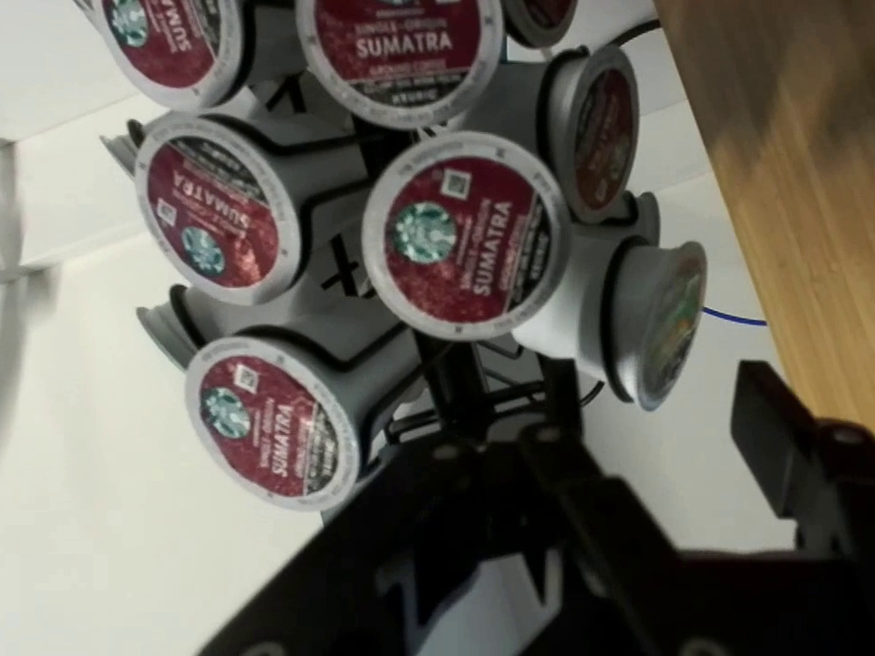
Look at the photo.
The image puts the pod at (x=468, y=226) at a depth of 6.4 inches.
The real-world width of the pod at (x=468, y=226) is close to 2.0 inches.
